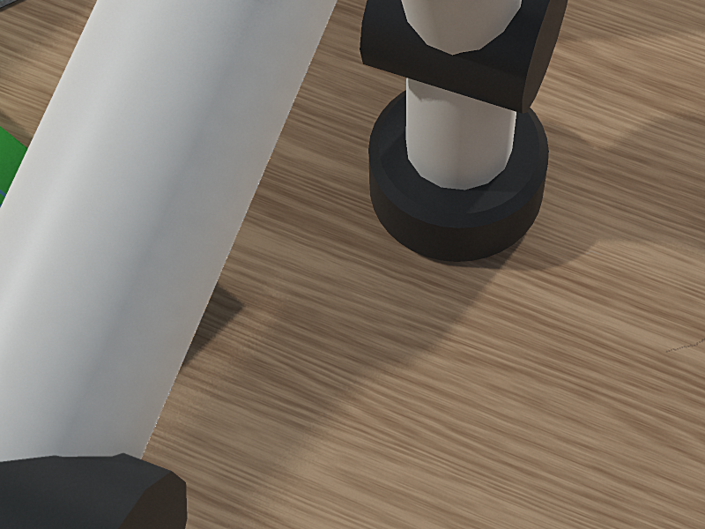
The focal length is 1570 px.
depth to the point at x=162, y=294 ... 10.8 inches.
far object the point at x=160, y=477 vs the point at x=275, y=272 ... The point at x=275, y=272.
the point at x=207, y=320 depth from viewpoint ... 24.5 inches.
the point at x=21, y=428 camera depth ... 10.3 inches.
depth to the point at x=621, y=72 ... 26.6 inches.
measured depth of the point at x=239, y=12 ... 11.1 inches.
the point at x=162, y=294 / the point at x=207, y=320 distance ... 13.8 inches.
